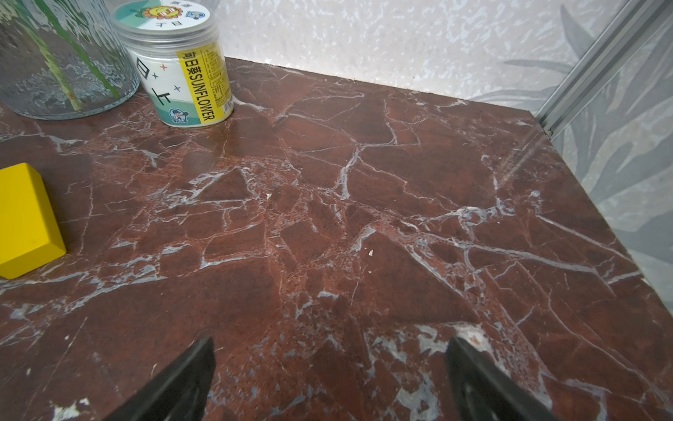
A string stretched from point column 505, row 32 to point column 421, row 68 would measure 115 millimeters.
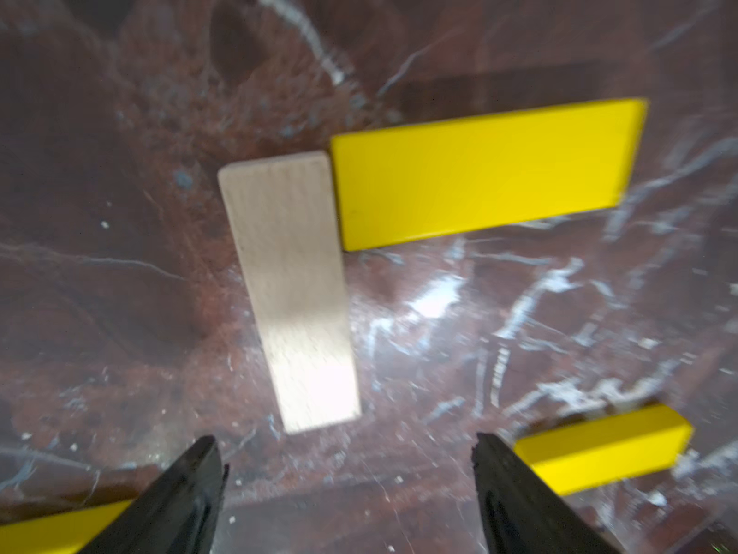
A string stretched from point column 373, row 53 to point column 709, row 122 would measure 126 millimeters.
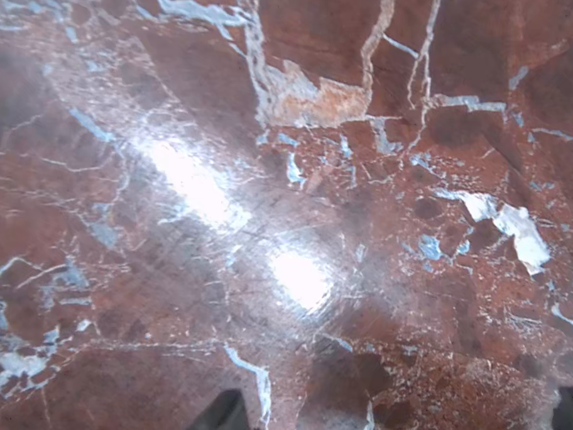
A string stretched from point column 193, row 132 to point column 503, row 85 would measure 101 millimeters.
